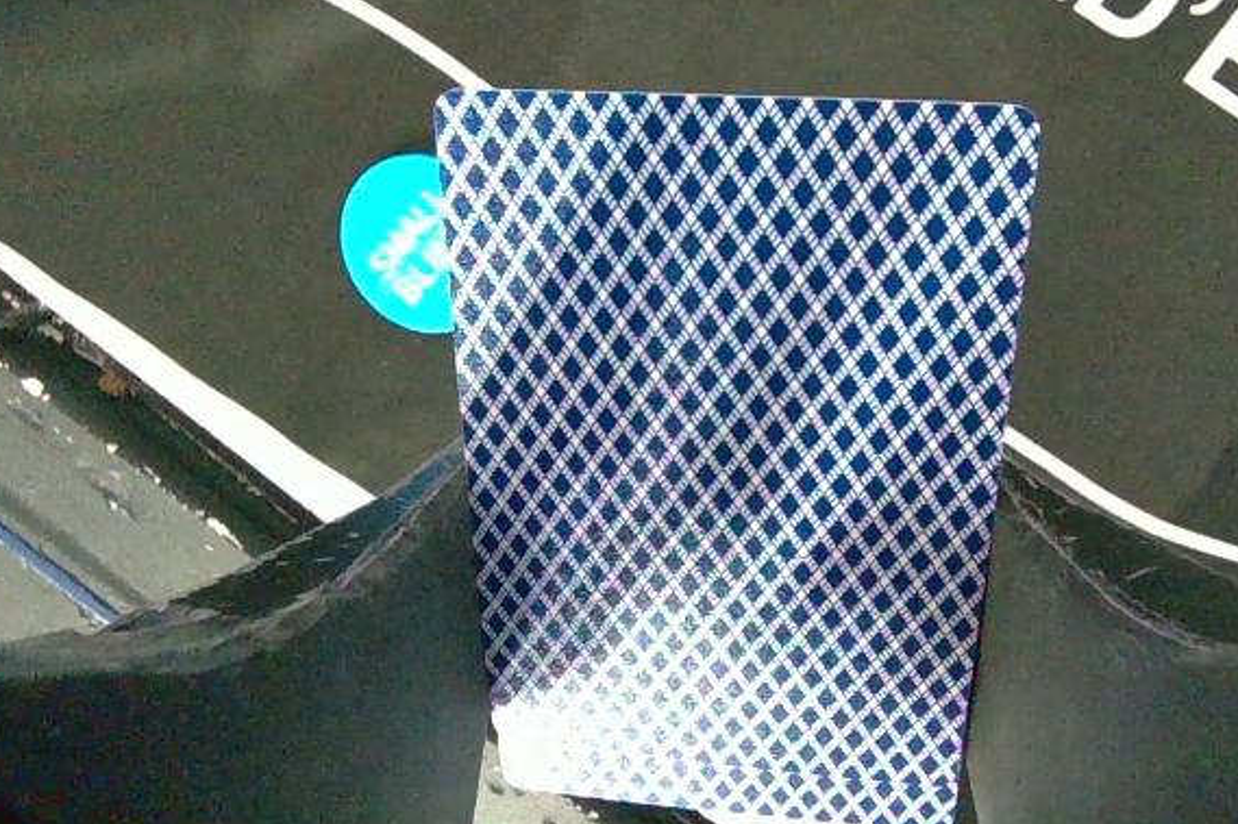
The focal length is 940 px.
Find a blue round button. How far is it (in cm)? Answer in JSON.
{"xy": [394, 238], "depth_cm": 26.0}
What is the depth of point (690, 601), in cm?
11.5
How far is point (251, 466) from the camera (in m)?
0.30
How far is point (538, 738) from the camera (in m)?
0.12
